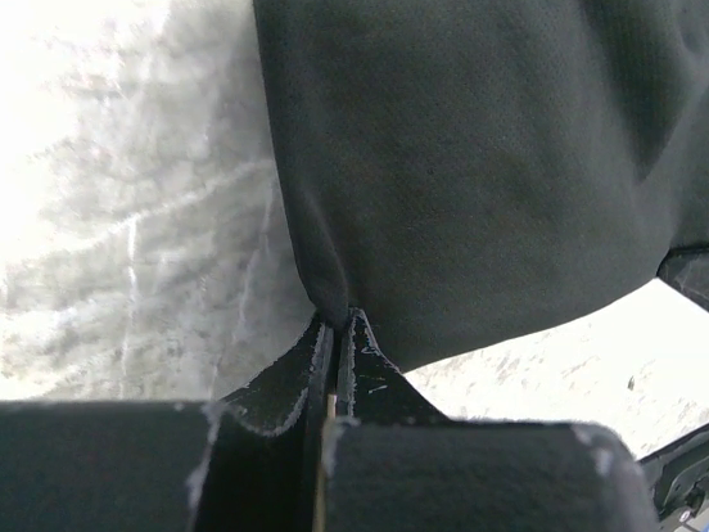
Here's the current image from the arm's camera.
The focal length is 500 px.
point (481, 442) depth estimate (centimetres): 3.2
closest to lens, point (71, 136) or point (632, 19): point (71, 136)
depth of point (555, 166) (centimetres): 16.3
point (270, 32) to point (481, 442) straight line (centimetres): 10.8
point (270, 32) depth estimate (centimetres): 11.4
